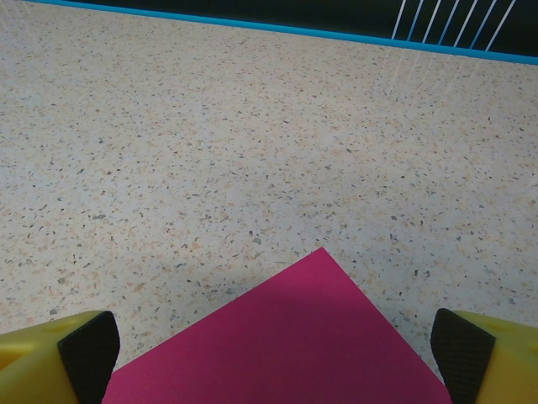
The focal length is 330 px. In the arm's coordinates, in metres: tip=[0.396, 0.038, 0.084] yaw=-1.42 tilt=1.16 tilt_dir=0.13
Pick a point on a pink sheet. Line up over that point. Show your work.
Pink sheet: pixel (303, 338)
Going straight down, the gripper lands at: (267, 386)
Error right in the image ≈ 0.018 m
Error up in the image ≈ 0.021 m
Image right, in the arm's axes = (cos(yaw), sin(yaw)) = (cos(-1.42), sin(-1.42)) = (0.150, -0.989)
Image up, in the arm's axes = (-sin(yaw), cos(yaw)) = (0.989, 0.150)
Move = error right × image right + error up × image up = 0.018 × (0.150, -0.989) + 0.021 × (0.989, 0.150) = (0.023, -0.015) m
Goal = tip + move = (0.396, 0.038) + (0.023, -0.015) = (0.419, 0.023) m
Distance to move = √(0.023² + (-0.015)²) = 0.027 m
Lined up before moving (within 0.02 m)? 0.027 ≥ 0.02, so no
